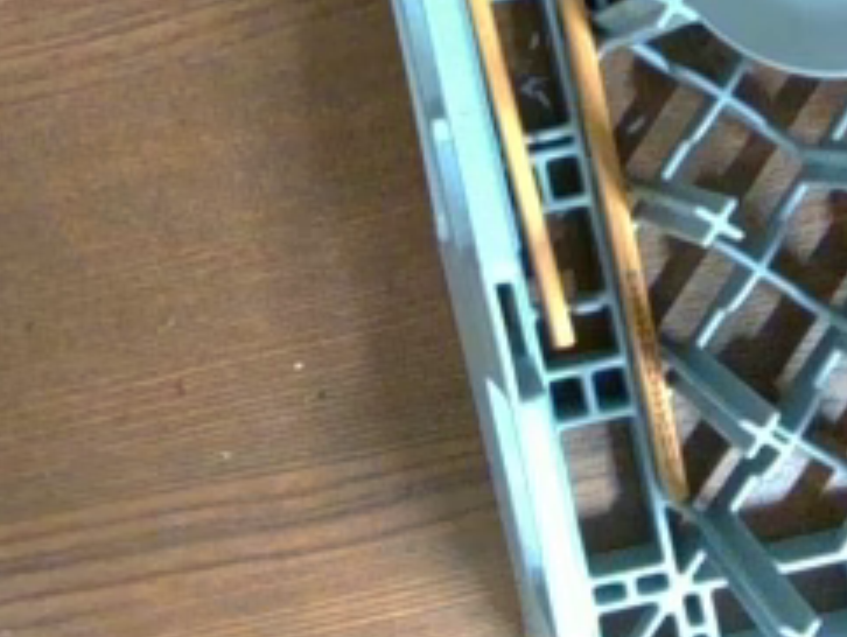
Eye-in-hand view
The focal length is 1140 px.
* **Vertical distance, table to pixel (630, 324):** 24 mm
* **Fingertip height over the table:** 278 mm
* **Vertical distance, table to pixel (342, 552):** 0 mm
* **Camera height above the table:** 371 mm
